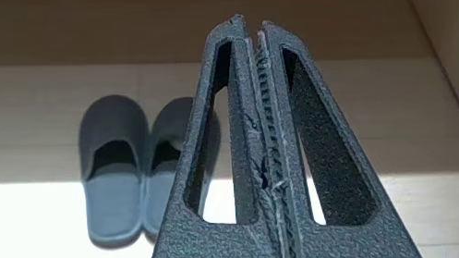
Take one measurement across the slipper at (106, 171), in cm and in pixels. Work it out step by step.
Real size ≈ 8.5 cm
Opposite edges: (81, 171), (138, 171)
Apparent size = 138 - 81 = 57 px
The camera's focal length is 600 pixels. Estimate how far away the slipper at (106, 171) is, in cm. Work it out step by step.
Distance from the camera = focal length * real size / apparent size = 600 * 8.5 / 57 = 89.5 cm
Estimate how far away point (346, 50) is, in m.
1.128
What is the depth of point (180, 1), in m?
1.234
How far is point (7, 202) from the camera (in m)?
0.871
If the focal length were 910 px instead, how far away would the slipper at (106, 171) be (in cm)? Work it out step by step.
Distance from the camera = focal length * real size / apparent size = 910 * 8.5 / 57 = 135.7 cm
